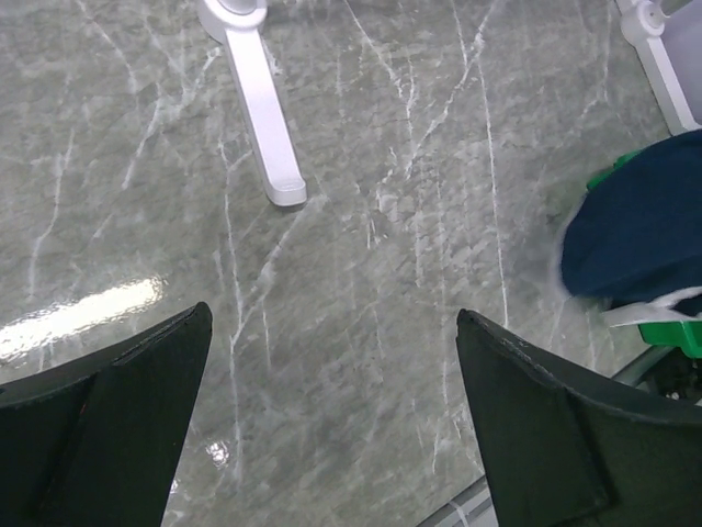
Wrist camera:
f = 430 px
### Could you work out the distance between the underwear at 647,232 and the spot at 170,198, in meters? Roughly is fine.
They're about 0.36 meters apart.

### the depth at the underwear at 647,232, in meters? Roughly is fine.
The camera is 0.30 meters from the underwear at 647,232.

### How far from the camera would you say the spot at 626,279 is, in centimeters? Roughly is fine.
About 32 centimeters.

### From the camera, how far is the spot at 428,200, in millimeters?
Depth: 443 millimeters.

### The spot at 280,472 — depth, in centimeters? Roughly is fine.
Roughly 35 centimeters from the viewpoint.

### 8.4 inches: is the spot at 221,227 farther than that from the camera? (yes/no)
yes

